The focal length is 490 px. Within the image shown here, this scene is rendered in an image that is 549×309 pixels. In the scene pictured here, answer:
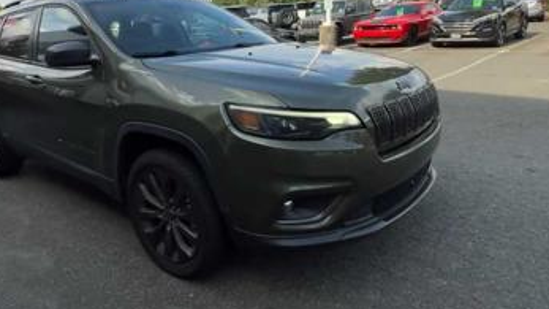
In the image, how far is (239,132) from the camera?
238 cm

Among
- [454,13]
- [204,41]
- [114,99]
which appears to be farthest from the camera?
[454,13]

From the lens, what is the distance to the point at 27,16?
12.9ft

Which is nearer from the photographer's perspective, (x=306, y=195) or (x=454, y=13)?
(x=306, y=195)

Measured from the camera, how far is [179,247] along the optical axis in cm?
286

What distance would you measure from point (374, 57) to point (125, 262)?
6.91 feet

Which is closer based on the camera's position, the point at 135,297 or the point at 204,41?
the point at 135,297

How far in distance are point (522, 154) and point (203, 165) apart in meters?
3.70

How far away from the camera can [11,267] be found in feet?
10.1

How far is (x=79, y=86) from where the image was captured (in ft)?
10.4

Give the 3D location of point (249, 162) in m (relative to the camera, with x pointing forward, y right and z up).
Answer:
(2.36, -0.13, -0.04)

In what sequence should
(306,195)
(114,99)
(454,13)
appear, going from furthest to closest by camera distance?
(454,13) > (114,99) > (306,195)

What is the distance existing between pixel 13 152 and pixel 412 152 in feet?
11.9

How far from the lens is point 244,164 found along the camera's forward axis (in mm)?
2372

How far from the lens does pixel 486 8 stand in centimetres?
1458

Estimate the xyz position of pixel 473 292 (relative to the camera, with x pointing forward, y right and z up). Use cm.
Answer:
(281, 105, -73)

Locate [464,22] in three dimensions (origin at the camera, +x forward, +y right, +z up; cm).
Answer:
(1422, 527, 372)

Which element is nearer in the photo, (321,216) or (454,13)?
(321,216)

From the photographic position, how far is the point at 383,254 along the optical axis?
10.4ft

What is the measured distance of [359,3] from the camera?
19.8m

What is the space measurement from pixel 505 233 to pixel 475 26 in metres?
12.1

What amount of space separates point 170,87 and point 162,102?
0.09 m

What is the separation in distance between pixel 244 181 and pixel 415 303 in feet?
3.69
